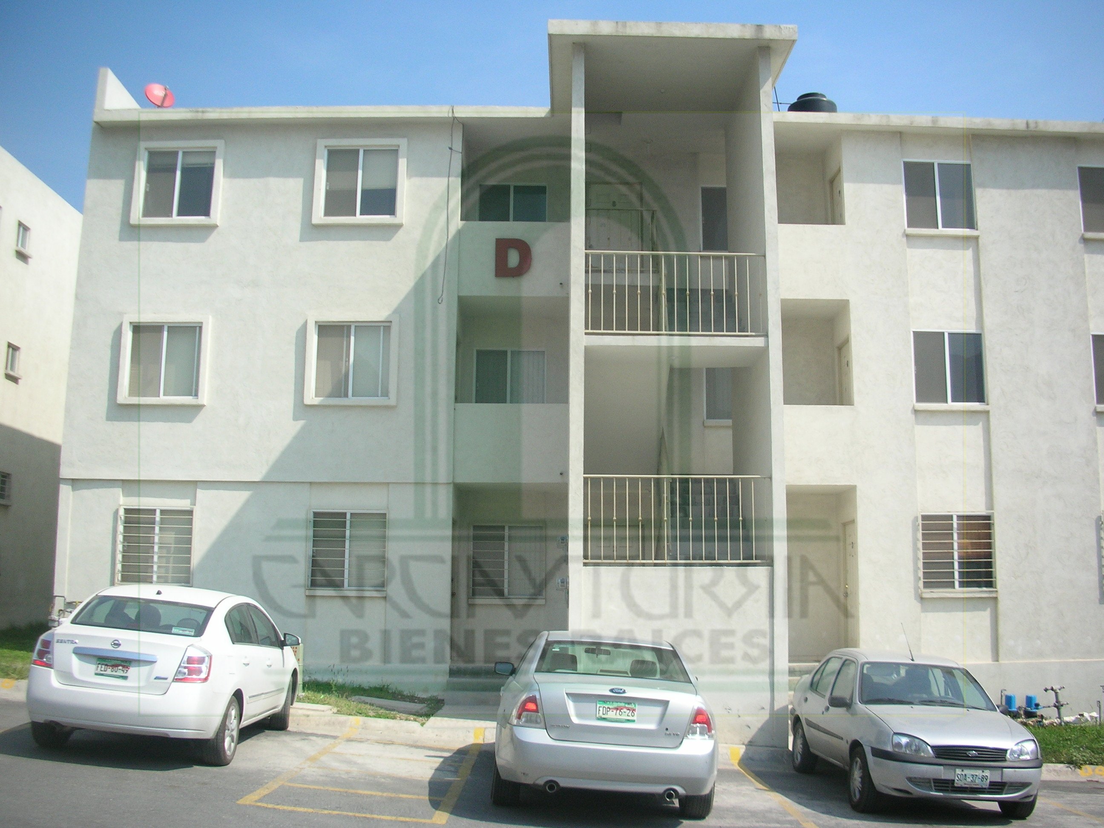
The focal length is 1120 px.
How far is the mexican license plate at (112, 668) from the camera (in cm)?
928.6
